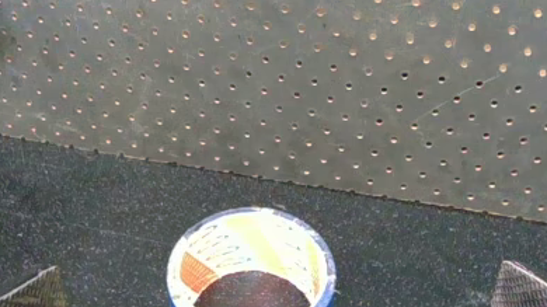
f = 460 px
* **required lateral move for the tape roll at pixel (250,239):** Left.
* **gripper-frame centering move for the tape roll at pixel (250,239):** 22 millimeters to the left; 123 millimeters down.
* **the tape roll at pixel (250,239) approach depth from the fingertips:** 149 millimeters.
